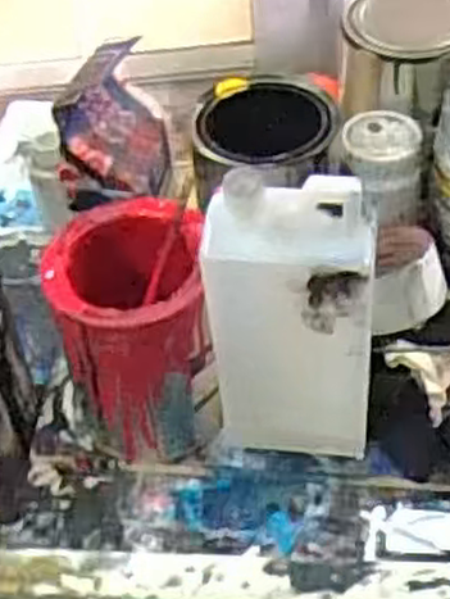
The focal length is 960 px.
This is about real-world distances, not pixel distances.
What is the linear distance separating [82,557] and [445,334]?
29.3 centimetres

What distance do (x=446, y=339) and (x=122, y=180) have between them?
0.26 meters

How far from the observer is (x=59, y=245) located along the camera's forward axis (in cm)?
61.2

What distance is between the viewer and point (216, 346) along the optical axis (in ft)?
1.92

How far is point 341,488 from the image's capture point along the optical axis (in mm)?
645

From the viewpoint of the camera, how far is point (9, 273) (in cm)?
81.3

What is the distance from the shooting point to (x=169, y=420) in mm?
641

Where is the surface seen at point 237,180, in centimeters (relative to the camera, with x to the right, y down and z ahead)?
(0.7, -6.4, 51.1)

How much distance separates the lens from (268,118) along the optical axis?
0.86 metres

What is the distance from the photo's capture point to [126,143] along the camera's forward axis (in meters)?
0.68

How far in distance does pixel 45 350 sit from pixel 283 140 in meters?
0.29

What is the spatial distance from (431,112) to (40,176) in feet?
1.06

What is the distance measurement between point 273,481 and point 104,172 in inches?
9.54

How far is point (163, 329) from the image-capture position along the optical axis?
0.57 m

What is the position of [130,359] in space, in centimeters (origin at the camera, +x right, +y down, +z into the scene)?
(-5.8, 3.6, 58.8)

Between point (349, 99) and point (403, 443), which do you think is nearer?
point (403, 443)

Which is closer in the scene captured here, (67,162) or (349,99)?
(67,162)

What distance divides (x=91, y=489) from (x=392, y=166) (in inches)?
12.61

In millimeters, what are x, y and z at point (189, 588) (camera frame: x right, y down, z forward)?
(-20, 163, 553)

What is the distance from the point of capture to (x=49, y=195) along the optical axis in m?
0.80
